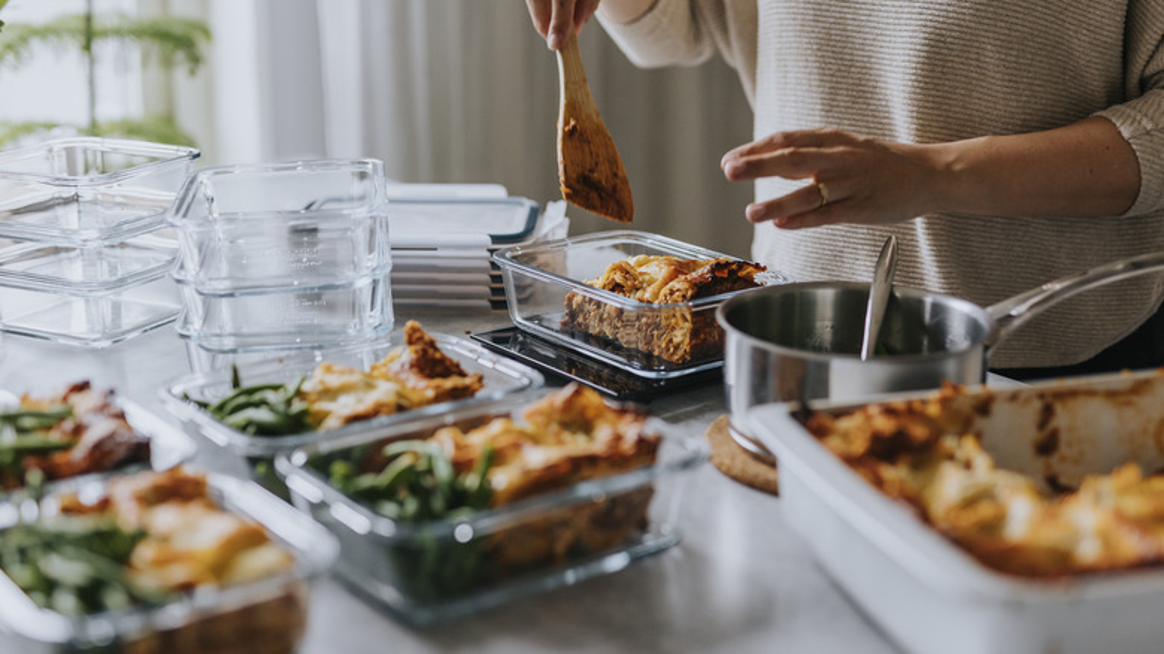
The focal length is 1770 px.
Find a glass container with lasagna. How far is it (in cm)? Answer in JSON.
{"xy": [494, 500], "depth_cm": 95.2}
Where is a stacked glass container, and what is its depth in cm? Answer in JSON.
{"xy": [282, 256], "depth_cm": 131.5}
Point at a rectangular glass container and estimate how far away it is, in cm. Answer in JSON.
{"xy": [470, 536], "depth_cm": 90.6}
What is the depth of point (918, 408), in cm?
99.8
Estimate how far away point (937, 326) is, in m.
1.18
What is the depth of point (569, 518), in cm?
95.9
